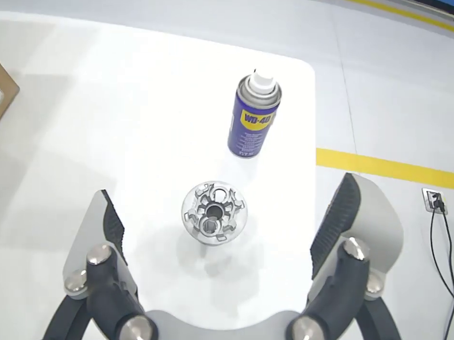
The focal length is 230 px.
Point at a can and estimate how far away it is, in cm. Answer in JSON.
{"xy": [257, 93], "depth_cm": 21.1}
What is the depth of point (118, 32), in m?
0.369
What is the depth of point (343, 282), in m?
0.070
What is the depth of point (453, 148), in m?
1.200
